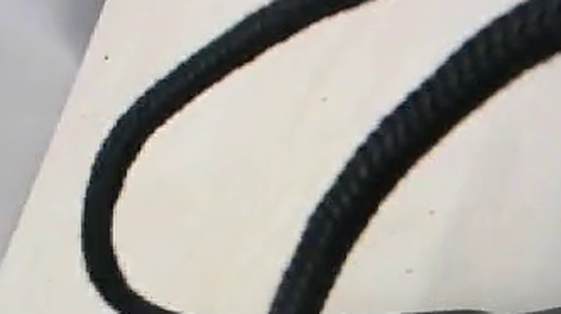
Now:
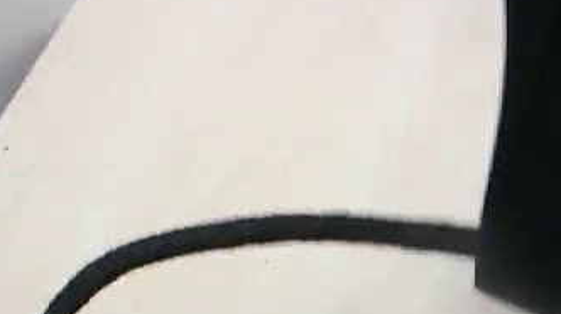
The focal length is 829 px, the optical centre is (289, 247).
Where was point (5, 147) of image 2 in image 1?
[105, 57]
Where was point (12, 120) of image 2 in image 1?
[109, 28]
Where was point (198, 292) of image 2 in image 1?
[322, 165]
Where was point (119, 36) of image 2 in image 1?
out of view
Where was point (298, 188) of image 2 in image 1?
[415, 23]
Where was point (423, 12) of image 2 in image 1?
out of view
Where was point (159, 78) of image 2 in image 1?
out of view
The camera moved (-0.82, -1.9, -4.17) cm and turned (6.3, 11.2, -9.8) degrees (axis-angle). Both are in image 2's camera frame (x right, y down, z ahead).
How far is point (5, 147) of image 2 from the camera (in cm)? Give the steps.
Same point in image 1: (105, 57)
Lens distortion: small
With the camera's turn undone = (105, 57) rotated by (-6.3, -11.2, 9.8) degrees = (-39, 99)
Shift in y = 99 - 147 = -48 px
Pixels from centre = 99 - 247 = -148 px
Depth = (focal length · move down - pixels from centre · move ahead) / shift = (829 · (-1.9) - (-148) · (-4.17)) / (-48) = (-1575.1 - 617.16) / (-48) = -2192.26 / (-48) = 45.7 cm
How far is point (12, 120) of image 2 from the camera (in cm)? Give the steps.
Same point in image 1: (109, 28)
Lens distortion: small
With the camera's turn undone = (109, 28) rotated by (-6.3, -11.2, 9.8) degrees = (-28, 71)
Shift in y = 71 - 120 = -49 px
Pixels from centre = 71 - 247 = -176 px
Depth = (focal length · move down - pixels from centre · move ahead) / shift = (829 · (-1.9) - (-176) · (-4.17)) / (-49) = (-1575.1 - 733.92) / (-49) = -2309.02 / (-49) = 47.1 cm
